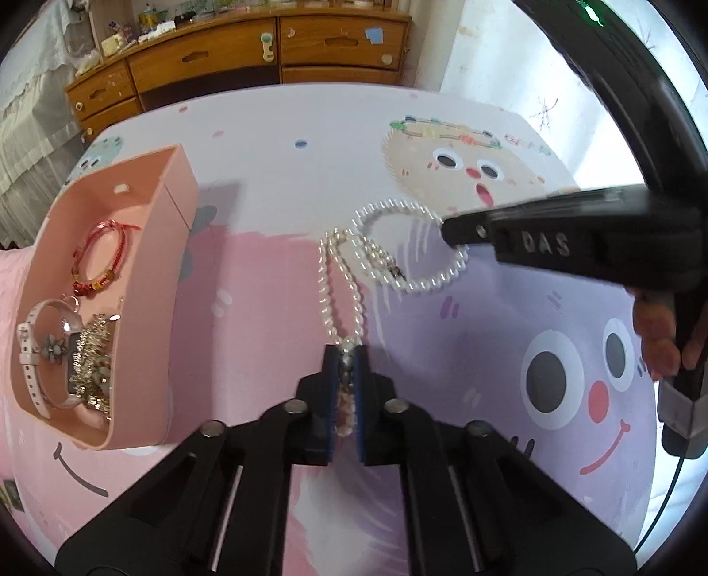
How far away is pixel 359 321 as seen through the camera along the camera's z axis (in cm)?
14.5

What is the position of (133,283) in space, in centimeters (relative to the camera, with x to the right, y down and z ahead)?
(-10.0, 0.2, 9.8)

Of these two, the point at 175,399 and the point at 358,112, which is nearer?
the point at 175,399

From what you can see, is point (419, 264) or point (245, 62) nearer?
point (419, 264)

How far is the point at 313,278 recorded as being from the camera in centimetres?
15.5

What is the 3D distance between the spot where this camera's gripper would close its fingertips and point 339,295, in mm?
33

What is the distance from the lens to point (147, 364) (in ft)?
0.335

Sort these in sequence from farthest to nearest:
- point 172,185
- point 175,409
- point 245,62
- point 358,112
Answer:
point 245,62 > point 358,112 > point 172,185 > point 175,409

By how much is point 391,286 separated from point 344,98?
24.0 centimetres

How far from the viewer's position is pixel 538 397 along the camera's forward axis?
12.7cm

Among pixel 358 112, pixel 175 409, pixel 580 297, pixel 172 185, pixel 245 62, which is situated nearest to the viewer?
pixel 175 409

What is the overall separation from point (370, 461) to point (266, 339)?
0.092m

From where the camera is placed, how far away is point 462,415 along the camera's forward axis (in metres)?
0.123

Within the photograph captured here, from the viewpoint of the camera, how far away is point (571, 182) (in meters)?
0.241

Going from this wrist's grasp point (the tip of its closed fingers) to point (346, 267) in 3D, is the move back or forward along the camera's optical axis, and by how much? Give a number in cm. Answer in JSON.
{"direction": "forward", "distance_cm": 2.9}

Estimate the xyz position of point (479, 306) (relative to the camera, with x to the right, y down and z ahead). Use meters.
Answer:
(0.082, 0.017, 0.154)

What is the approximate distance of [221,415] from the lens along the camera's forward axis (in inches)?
4.55

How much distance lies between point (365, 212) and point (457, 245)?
0.065 meters

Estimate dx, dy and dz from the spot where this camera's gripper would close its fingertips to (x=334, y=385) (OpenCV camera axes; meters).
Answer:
(-0.004, 0.002, -0.041)

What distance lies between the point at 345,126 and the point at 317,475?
272 millimetres

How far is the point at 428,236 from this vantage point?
0.175 meters

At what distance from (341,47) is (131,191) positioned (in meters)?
0.694

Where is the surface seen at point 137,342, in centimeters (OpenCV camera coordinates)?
(-9.8, 3.0, 9.7)

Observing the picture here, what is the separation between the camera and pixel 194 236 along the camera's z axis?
164 mm

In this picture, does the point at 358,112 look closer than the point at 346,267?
No

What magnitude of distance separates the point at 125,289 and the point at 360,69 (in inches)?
31.48

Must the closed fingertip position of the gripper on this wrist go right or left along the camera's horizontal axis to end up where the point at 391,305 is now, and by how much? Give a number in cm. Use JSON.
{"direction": "right", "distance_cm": 2.5}
